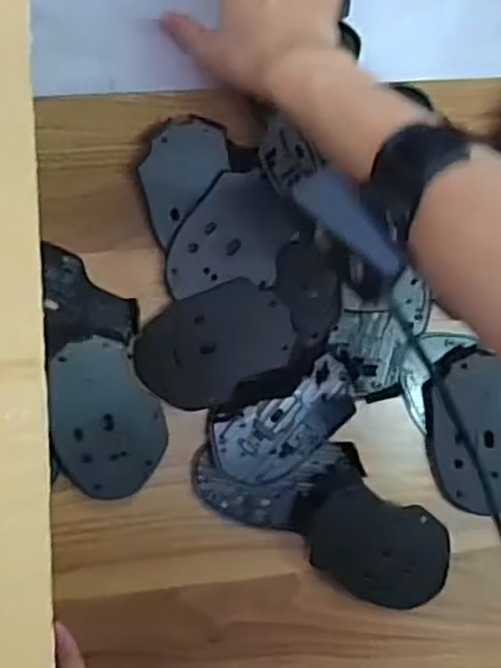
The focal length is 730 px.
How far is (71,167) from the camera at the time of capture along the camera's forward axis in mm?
506

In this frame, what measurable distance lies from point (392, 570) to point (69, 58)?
445 mm

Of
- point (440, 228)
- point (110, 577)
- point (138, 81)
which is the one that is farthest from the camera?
point (138, 81)

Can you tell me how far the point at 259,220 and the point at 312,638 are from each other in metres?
0.30

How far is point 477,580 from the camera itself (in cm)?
52.6

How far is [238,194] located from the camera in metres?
0.51

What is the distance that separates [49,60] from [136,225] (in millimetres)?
152

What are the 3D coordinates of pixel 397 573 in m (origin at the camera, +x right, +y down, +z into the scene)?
(0.101, 0.164, 0.522)

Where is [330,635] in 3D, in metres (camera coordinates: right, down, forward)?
(0.056, 0.213, 0.536)

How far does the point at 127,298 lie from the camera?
1.688 ft

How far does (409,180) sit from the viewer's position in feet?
1.22

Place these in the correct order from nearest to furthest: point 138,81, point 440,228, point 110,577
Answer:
point 440,228 → point 110,577 → point 138,81

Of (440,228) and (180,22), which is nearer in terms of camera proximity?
(440,228)

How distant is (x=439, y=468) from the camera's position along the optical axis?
54.5cm

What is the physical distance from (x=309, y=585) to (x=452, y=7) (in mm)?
467

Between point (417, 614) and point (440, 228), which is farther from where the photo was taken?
point (417, 614)

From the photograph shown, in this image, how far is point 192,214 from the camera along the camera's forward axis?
1.663 ft

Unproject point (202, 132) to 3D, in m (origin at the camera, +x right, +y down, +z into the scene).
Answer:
(-0.034, -0.141, 0.505)

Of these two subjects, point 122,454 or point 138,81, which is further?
point 138,81

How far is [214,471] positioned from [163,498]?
1.58 inches

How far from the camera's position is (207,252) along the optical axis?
0.51 metres

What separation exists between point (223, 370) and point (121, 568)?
0.489ft

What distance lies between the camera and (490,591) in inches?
20.51
